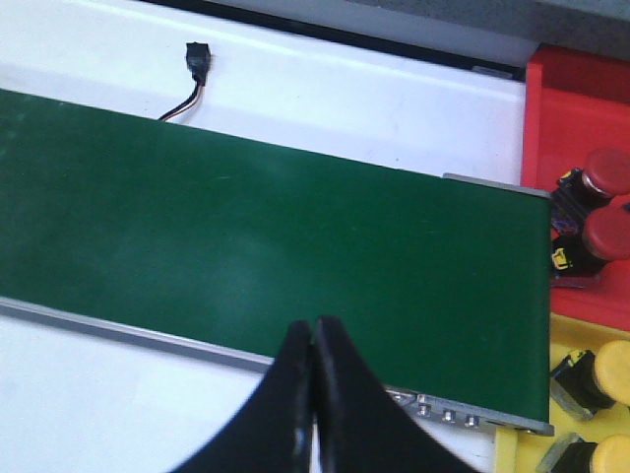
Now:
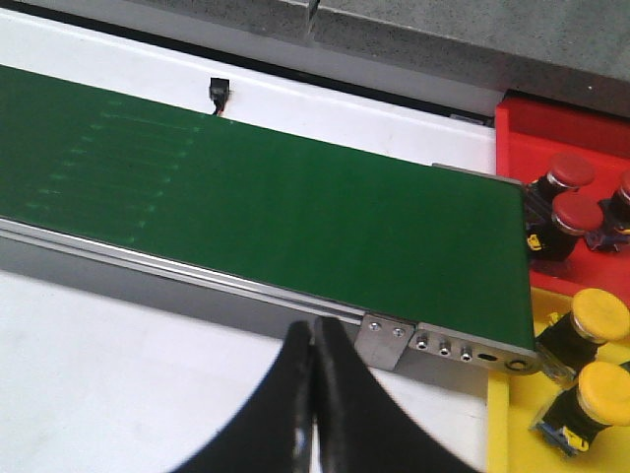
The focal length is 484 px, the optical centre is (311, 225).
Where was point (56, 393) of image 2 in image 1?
[55, 450]
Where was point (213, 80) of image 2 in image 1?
[189, 46]
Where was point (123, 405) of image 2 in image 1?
[121, 460]
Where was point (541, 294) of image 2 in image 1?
[563, 321]
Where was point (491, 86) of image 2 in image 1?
[523, 36]
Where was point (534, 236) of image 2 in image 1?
[560, 251]
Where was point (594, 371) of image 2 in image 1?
[610, 450]
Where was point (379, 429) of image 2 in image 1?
on the gripper
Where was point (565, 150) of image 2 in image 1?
[608, 109]
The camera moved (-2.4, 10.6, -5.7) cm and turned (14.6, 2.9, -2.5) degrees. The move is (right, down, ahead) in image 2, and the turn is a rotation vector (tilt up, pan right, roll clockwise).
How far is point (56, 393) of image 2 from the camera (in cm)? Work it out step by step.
Match in image 1: (55, 450)
Lens distortion: small
Corrected for the turn = (55, 450) rotated by (-14.6, -2.9, 2.5) degrees = (-41, 620)
Disparity in y = 620 - 393 = 227 px
Pixels from centre = 620 - 225 = 395 px
Depth = (focal length × move down - pixels from centre × move ahead) / disparity = (484 × 10.6 - 395 × (-5.7)) / 227 = (5130.4 - (-2251.5)) / 227 = 7381.9 / 227 = 32.5 cm
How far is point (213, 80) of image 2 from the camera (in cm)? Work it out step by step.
Match in image 1: (189, 46)
Lens distortion: small
Corrected for the turn = (189, 46) rotated by (-14.6, -2.9, 2.5) degrees = (176, 170)
Disparity in y = 170 - 80 = 90 px
Pixels from centre = 170 - 225 = -55 px
Depth = (focal length × move down - pixels from centre × move ahead) / disparity = (484 × 10.6 - (-55) × (-5.7)) / 90 = (5130.4 - 313.5) / 90 = 4816.9 / 90 = 53.5 cm
